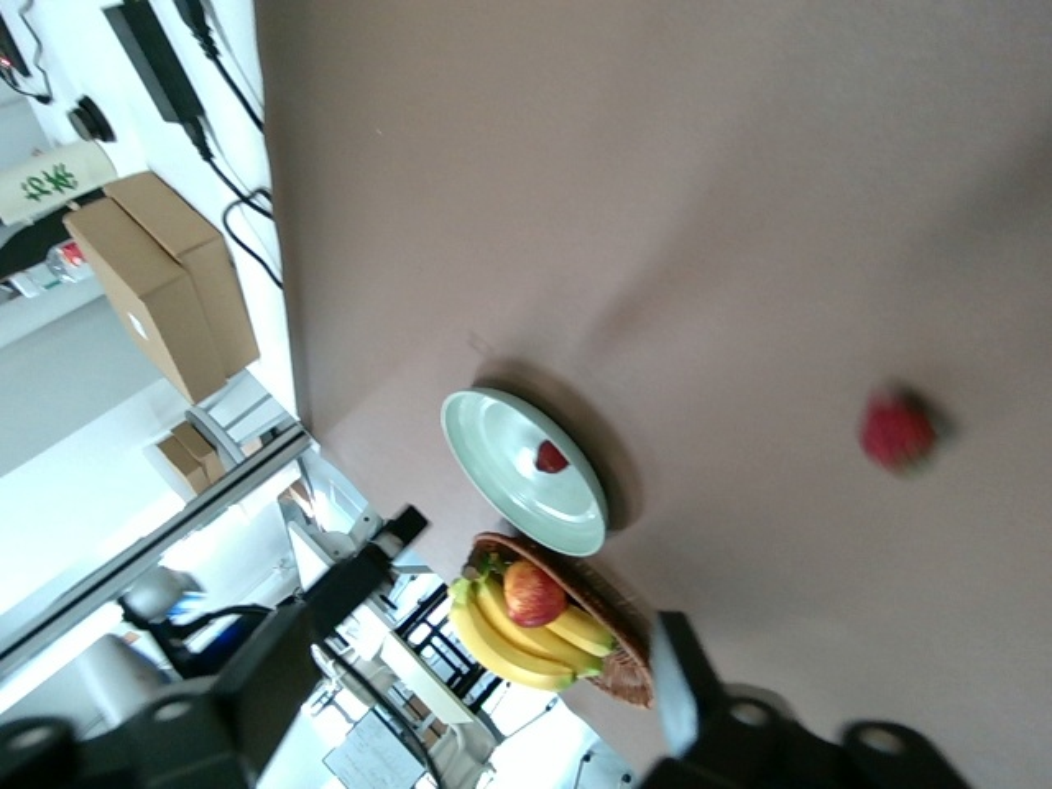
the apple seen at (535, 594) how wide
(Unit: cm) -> 7.0 centimeters
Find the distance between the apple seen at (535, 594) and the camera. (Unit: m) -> 0.673 meters
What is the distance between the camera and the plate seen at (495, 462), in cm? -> 63.3 centimeters
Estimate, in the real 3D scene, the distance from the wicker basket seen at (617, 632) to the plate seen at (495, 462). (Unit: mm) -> 218 millimeters
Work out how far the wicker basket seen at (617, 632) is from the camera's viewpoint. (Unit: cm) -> 65.5 centimeters
